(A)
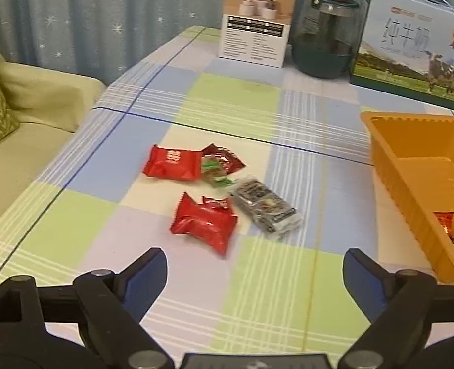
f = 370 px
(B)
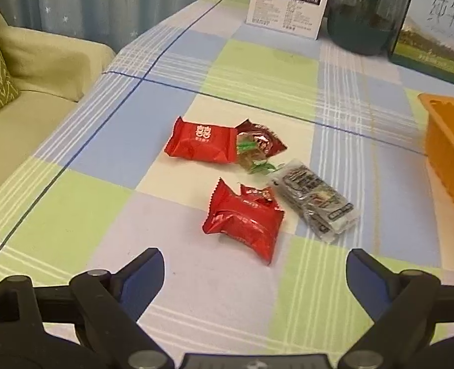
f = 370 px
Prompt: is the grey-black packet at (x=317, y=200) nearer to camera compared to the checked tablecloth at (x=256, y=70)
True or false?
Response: true

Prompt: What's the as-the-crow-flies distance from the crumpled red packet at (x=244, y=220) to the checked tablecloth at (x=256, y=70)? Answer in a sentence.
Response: Taking depth into account, the crumpled red packet at (x=244, y=220) and the checked tablecloth at (x=256, y=70) are 11.4 in apart.

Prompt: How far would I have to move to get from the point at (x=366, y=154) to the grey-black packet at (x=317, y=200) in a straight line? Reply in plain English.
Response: Straight-line distance, the point at (x=366, y=154) to the grey-black packet at (x=317, y=200): 5.2 in.

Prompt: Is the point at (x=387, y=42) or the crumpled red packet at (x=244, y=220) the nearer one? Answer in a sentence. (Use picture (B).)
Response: Of the point at (x=387, y=42) and the crumpled red packet at (x=244, y=220), the one in front from the camera's view is the crumpled red packet at (x=244, y=220).

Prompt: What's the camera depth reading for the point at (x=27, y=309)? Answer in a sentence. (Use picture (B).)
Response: Seen from the camera, the point at (x=27, y=309) lies at a depth of 3.0 in.

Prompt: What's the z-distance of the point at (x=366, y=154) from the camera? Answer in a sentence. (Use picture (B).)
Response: The point at (x=366, y=154) sits 15.9 in from the camera.

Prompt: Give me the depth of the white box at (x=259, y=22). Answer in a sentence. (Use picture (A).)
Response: The depth of the white box at (x=259, y=22) is 26.1 in.

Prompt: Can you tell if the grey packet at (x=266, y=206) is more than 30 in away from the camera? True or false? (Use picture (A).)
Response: false

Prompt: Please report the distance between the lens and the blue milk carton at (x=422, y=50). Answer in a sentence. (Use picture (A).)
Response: Relative to the camera, the blue milk carton at (x=422, y=50) sits at a depth of 24.2 in.

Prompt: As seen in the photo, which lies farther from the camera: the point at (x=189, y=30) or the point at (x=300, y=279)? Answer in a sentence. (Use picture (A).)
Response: Of the point at (x=189, y=30) and the point at (x=300, y=279), the one farther from the camera is the point at (x=189, y=30).

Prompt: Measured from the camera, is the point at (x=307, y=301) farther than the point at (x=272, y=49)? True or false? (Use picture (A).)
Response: false

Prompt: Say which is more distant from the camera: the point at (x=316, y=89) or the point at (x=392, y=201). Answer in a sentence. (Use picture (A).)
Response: Between the point at (x=316, y=89) and the point at (x=392, y=201), the more distant from the lens is the point at (x=316, y=89).

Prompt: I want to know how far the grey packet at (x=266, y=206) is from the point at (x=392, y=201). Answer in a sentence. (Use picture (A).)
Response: Measured in 3D, the distance from the grey packet at (x=266, y=206) to the point at (x=392, y=201) is 7.1 in.

